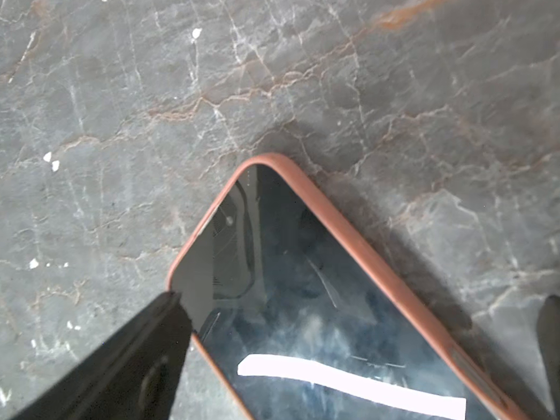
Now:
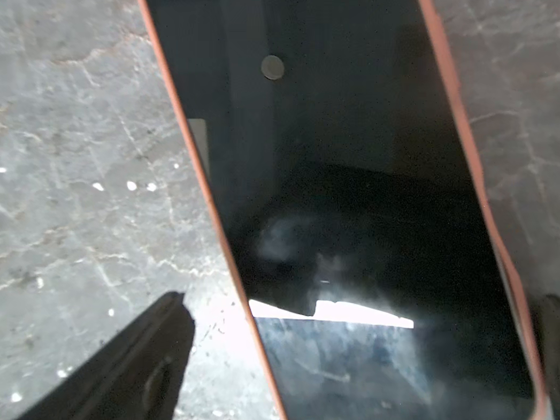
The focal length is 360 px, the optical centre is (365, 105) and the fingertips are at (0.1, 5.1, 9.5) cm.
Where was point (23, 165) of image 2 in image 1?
[92, 327]
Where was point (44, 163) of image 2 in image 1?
[105, 328]
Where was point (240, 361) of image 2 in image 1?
out of view
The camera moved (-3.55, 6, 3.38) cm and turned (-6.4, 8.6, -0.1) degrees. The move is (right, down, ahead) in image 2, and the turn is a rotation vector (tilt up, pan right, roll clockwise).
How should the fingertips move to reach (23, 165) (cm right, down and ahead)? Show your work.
In image 1: (92, 327)
Lens distortion: small, but non-square pixels can throw off triangulation
Estimated depth ≈ 12.5 cm
Right of the camera = (x - centre x) * depth / focal length = (23 - 365) * 12.5 / 360 = -11.9 cm
Down from the camera = (y - centre y) * depth / focal length = (165 - 105) * 12.5 / 360 = 2.1 cm
Offset = (right, down, depth) - fingertips = (-11.9, 2.1, 12.5) - (0.1, 5.1, 9.5) = (-12.0, -3.0, 3.0) cm
Between the fingers? no
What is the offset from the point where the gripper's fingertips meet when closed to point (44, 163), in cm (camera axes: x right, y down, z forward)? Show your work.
In image 1: (105, 328)
Lens distortion: small, but non-square pixels can throw off triangulation
Estimated depth ≈ 12.3 cm
Right of the camera ≈ -11.0 cm
Down from the camera ≈ 1.8 cm
Offset = (right, down, depth) - fingertips = (-11.0, 1.8, 12.3) - (0.1, 5.1, 9.5) = (-11.1, -3.3, 2.8) cm
Between the fingers? no
